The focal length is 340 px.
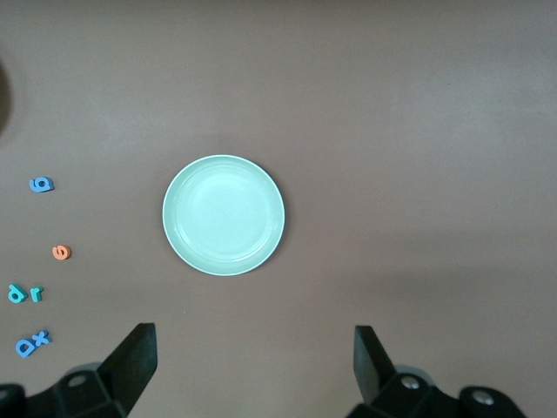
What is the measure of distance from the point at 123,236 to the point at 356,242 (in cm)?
40.1

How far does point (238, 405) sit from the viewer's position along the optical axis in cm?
61.8

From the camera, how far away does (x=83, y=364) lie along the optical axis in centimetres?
61.3

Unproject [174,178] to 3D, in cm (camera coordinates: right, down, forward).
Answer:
(-17.8, -5.3, 56.4)

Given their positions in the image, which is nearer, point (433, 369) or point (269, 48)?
point (269, 48)

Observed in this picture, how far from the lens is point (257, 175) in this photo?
54.6 cm

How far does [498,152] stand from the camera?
54.9 centimetres

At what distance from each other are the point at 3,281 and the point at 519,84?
938 millimetres

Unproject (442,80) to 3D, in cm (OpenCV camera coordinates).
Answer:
(26.0, -20.8, 53.6)

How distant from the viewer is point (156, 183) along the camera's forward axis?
0.567 m

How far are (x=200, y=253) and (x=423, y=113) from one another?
0.435m

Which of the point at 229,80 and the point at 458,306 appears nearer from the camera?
the point at 229,80

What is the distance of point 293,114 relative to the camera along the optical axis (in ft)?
1.796

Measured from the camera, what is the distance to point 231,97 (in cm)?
54.5

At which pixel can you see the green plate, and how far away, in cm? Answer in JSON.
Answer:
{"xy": [223, 215], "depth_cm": 56.7}

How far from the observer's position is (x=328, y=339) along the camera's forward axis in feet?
1.957

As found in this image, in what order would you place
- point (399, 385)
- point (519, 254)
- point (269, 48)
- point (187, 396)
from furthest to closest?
1. point (187, 396)
2. point (519, 254)
3. point (269, 48)
4. point (399, 385)

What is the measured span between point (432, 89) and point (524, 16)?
17.3 cm
